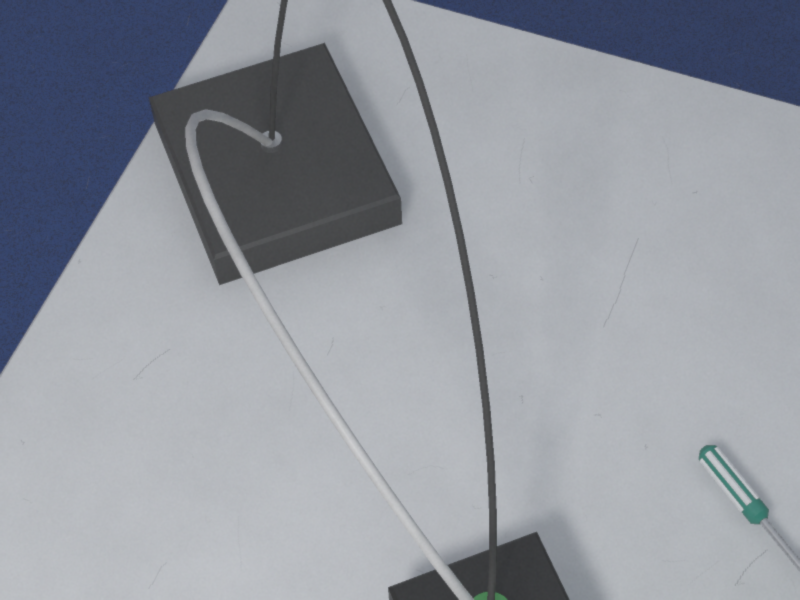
How much is the distance from the screwdriver at (742, 495) to the surface at (64, 90)?
~1243 mm.

How much is the distance from the surface at (7, 515) to the surface at (145, 367)?
~112 mm.

How much is the distance from the surface at (134, 140) to the surface at (294, 137)?
~928 mm.

How much is the distance from the surface at (569, 262) to the surface at (299, 230)?
~157 mm.

For this image, determine the depth of the surface at (134, 140).
~1888 mm.

depth from camera for the surface at (7, 515)
~897 mm.

How far is the screwdriver at (742, 495) from where the picture was taken?
~877 mm.

Give the depth of the surface at (145, 367) relative to the camera.
~945 mm.

